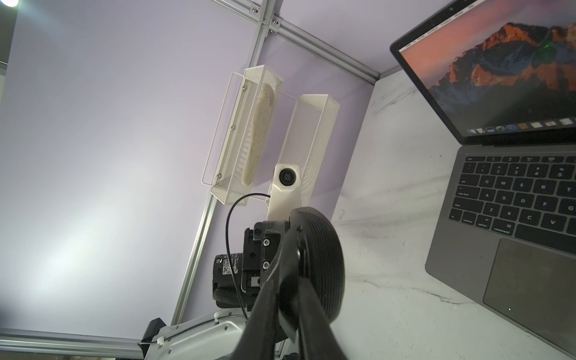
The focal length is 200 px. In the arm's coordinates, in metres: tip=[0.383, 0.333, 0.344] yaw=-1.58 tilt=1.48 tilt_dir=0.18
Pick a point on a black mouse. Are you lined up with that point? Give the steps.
Black mouse: at (325, 249)
Where the gripper would land if lowered straight down: (337, 303)
Error right in the picture: about 0.012 m, after correcting for the viewing angle (in raw pixels, the point is left of the landing spot)
Error up in the picture: about 0.018 m
Picture right, in the arm's axes = (cos(yaw), sin(yaw)) = (cos(-1.58), sin(-1.58)) = (-0.009, -1.000)
Picture up, in the arm's axes = (-sin(yaw), cos(yaw)) = (1.000, -0.009)
Move = error right * picture right + error up * picture up = 0.012 * (-0.009, -1.000) + 0.018 * (1.000, -0.009) = (0.018, -0.012) m
New position = tip + move = (0.383, 0.333) + (0.018, -0.012) = (0.401, 0.321) m
Distance to move = sqrt(0.018^2 + (-0.012)^2) = 0.022 m
Lined up (within 0.02 m)? 0.022 >= 0.02, so no
